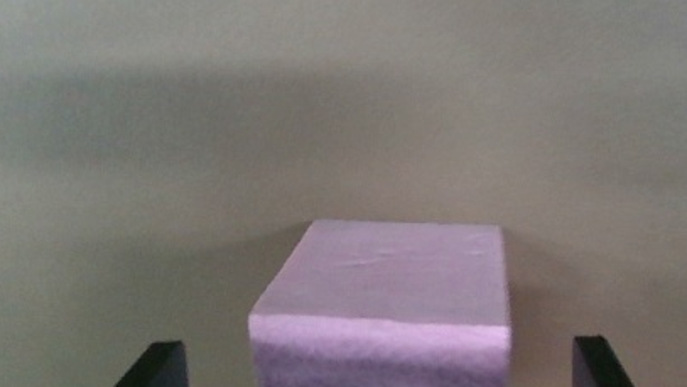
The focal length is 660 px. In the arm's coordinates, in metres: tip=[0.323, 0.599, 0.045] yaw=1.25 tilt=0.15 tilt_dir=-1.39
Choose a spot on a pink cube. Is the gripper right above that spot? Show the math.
Pink cube: pixel (380, 369)
Where the gripper would land: (383, 347)
Offset right in the picture ≈ 0.002 m
Offset up in the picture ≈ 0.004 m
Picture right, in the arm's axes = (cos(yaw), sin(yaw)) = (cos(1.25), sin(1.25)) = (0.315, 0.949)
Picture up, in the arm's axes = (-sin(yaw), cos(yaw)) = (-0.949, 0.315)
Move = offset right · picture right + offset up · picture up = 0.002 · (0.315, 0.949) + 0.004 · (-0.949, 0.315) = (-0.003, 0.003) m
New position = tip + move = (0.323, 0.599) + (-0.003, 0.003) = (0.320, 0.602) m
Length of the move = √((-0.003)² + 0.003²) = 0.004 m
Lined up (within 0.02 m)? 0.004 < 0.02, so yes
